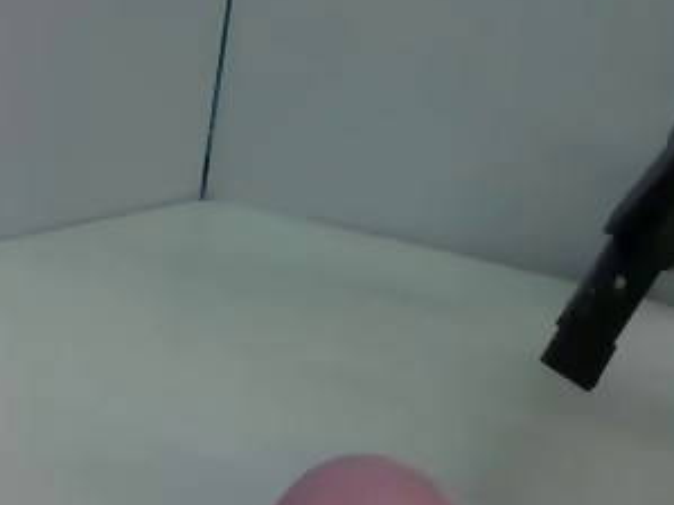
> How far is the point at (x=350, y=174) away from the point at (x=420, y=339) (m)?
0.22 metres.
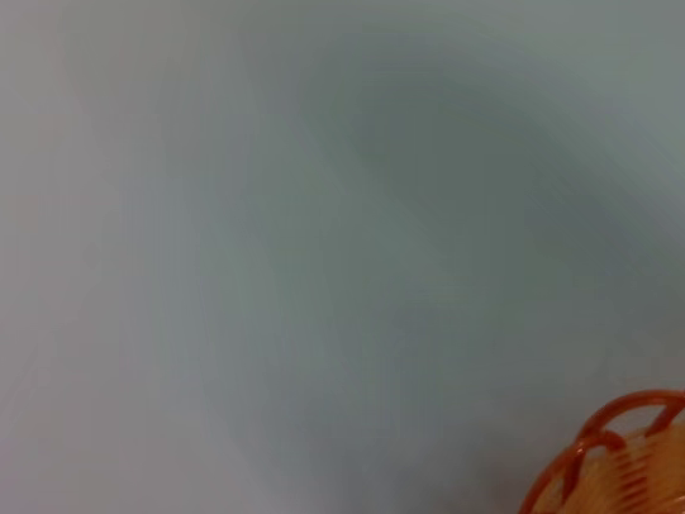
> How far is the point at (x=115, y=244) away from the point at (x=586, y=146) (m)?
0.16 metres.
